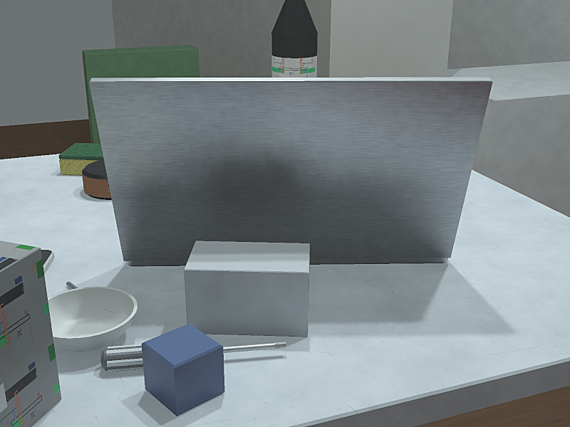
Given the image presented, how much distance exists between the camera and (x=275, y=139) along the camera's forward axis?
641 millimetres

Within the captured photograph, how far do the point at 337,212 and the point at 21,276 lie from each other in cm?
33.3

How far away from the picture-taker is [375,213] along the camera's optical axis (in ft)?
2.31

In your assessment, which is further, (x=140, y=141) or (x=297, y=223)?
(x=297, y=223)

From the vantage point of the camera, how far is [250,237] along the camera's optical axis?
28.37 inches

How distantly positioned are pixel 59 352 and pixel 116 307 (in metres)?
0.07

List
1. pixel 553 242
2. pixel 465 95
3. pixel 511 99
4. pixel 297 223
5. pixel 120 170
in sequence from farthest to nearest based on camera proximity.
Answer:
1. pixel 511 99
2. pixel 553 242
3. pixel 297 223
4. pixel 120 170
5. pixel 465 95

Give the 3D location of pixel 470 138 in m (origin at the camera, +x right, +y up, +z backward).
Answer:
(0.174, 0.070, -0.646)

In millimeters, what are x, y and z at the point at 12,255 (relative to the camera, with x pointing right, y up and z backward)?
(-185, -28, -468)

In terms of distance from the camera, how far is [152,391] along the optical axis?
529 millimetres

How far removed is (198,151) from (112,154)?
0.08 metres

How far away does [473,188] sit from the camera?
3.219 feet

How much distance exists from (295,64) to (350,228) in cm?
48.4

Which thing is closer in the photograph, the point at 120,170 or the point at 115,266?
the point at 120,170

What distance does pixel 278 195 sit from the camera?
0.69m

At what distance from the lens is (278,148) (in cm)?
64.8

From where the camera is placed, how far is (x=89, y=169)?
94.6 centimetres
